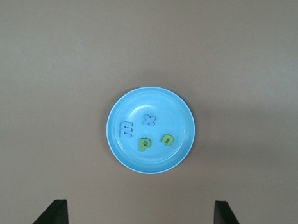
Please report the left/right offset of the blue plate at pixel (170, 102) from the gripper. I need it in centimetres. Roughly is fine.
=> Right by 4 centimetres
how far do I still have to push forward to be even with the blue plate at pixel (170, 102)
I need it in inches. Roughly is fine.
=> 16 inches
